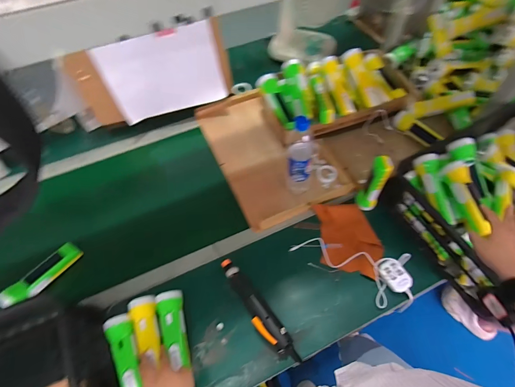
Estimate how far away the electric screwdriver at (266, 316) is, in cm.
62.8
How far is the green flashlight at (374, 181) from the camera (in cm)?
69.8
